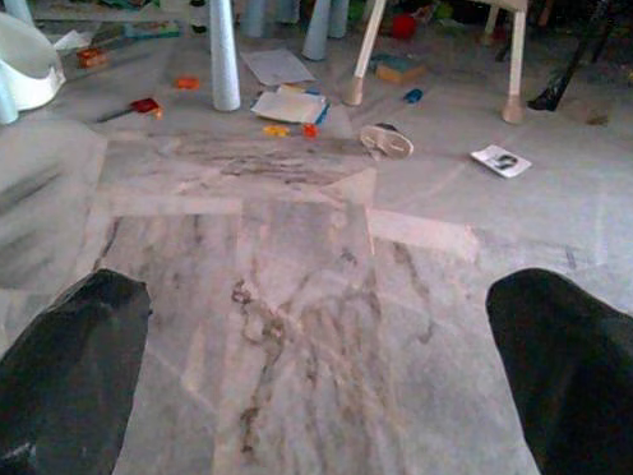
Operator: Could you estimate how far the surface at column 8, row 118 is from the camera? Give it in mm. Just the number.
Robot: 1428
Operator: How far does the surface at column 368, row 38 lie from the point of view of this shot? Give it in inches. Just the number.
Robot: 64.7
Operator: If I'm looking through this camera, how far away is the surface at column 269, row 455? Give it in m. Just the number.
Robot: 0.827
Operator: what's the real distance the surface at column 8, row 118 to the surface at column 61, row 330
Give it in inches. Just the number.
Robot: 64.4
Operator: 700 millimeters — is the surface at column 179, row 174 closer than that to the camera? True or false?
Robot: False.
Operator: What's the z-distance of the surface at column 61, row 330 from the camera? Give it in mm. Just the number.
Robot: 70
